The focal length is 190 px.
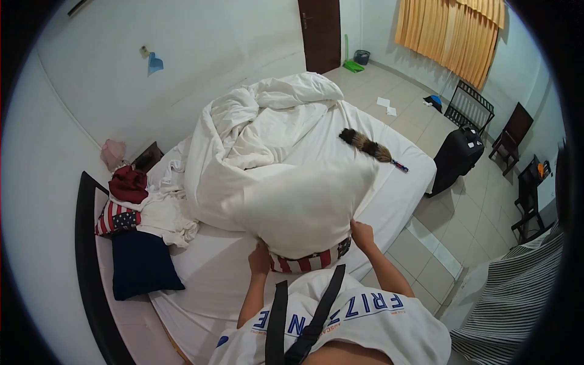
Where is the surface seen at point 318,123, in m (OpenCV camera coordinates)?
(0.225, -0.400, 1.182)

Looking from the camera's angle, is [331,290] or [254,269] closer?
[331,290]

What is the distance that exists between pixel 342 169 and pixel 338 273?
261 mm

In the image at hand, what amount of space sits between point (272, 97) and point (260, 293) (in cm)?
115.4

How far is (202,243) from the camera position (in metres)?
0.870

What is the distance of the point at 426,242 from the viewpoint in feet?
3.997

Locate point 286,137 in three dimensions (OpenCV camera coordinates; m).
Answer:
(0.012, -0.267, 1.053)

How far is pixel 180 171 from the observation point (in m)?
1.155

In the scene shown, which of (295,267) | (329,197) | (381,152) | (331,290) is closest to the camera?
(331,290)

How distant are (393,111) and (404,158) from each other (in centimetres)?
143.9

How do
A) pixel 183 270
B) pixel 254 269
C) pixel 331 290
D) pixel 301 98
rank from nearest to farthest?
pixel 331 290, pixel 254 269, pixel 183 270, pixel 301 98

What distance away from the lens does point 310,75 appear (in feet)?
3.740

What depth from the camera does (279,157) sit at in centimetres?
103.0

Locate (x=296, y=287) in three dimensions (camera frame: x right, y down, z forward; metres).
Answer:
(0.027, 0.232, 0.375)

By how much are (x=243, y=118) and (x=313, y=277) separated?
38.89 inches

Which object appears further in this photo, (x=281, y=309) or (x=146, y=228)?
(x=146, y=228)

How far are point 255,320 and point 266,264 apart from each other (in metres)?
0.329

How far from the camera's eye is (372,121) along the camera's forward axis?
1109 millimetres

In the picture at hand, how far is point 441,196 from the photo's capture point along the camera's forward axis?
4.542 ft

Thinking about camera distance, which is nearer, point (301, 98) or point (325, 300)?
point (325, 300)

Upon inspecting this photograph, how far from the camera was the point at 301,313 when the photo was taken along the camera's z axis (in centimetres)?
25.8

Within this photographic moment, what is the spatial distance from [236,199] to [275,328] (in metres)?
0.335

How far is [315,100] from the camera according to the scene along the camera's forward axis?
1.158m
